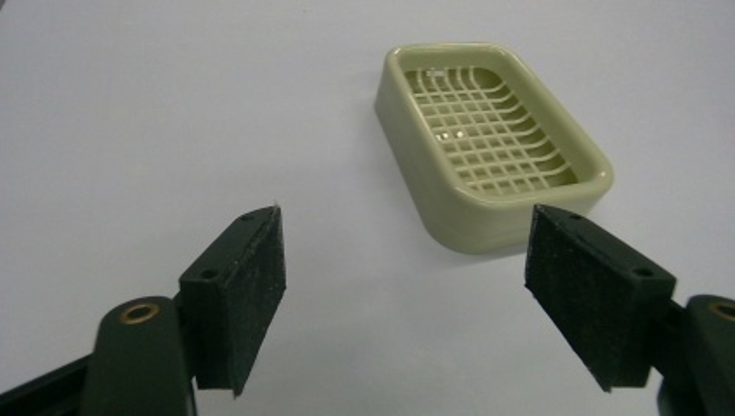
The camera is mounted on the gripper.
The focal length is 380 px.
depth at the soap dish - 20.1 cm
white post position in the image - no white post visible
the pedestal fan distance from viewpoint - pedestal fan not visible
